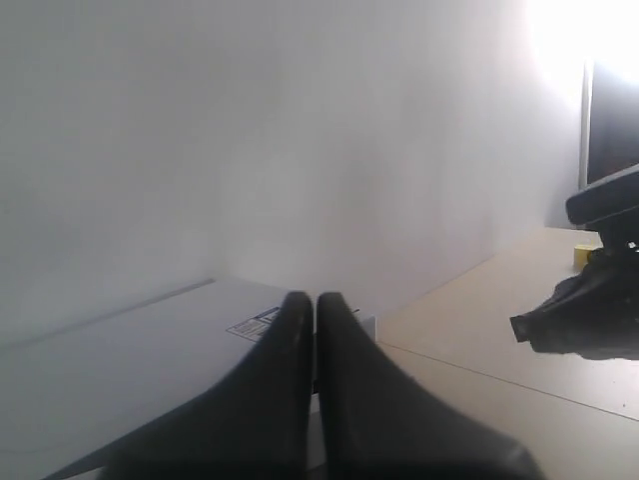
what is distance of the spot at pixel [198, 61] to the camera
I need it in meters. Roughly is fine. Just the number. 0.77
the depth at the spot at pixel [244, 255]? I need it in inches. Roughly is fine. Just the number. 35
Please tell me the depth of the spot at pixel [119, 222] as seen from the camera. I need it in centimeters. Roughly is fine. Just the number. 71
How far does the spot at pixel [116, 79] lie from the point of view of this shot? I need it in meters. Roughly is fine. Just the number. 0.68
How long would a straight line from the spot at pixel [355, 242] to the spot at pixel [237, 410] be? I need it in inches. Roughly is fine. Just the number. 43
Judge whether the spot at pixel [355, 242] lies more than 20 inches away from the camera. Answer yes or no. yes
